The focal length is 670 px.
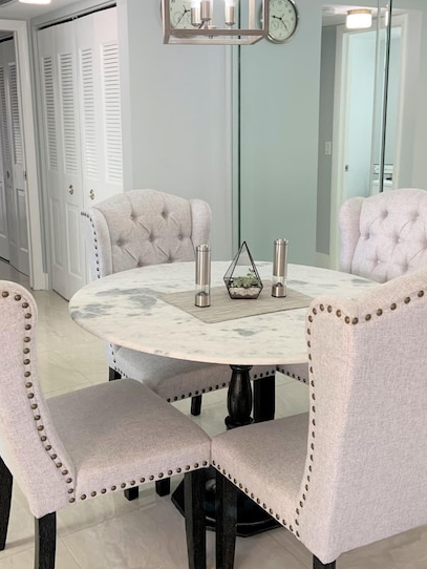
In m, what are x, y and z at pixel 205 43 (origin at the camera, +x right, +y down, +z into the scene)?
(-0.03, -0.79, 2.15)

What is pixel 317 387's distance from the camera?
1.44 m

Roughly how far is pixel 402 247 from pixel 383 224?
156 mm

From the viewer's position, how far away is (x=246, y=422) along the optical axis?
2.42 m

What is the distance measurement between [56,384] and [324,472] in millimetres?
2323

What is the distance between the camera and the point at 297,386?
3583 mm

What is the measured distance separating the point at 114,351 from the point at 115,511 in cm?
59

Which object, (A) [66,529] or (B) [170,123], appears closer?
(A) [66,529]

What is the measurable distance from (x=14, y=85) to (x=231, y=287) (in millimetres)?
3592

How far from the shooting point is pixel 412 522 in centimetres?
166

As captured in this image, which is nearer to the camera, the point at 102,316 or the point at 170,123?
the point at 102,316

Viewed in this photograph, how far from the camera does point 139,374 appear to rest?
2461mm

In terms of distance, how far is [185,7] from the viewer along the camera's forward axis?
12.0 ft

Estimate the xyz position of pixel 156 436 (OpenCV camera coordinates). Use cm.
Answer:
(-16, 43, 195)

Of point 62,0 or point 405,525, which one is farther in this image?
point 62,0

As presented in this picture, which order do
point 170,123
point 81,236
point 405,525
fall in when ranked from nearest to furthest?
point 405,525, point 170,123, point 81,236

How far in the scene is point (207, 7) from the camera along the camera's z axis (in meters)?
1.92

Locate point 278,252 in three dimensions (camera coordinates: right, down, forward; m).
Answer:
(0.23, -0.11, 2.32)

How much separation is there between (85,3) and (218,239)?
170 cm

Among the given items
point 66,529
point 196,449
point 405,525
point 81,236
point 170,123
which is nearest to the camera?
point 405,525

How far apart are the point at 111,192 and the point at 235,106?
37.2 inches

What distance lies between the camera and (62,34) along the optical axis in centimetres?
446

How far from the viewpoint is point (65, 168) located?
4.77m
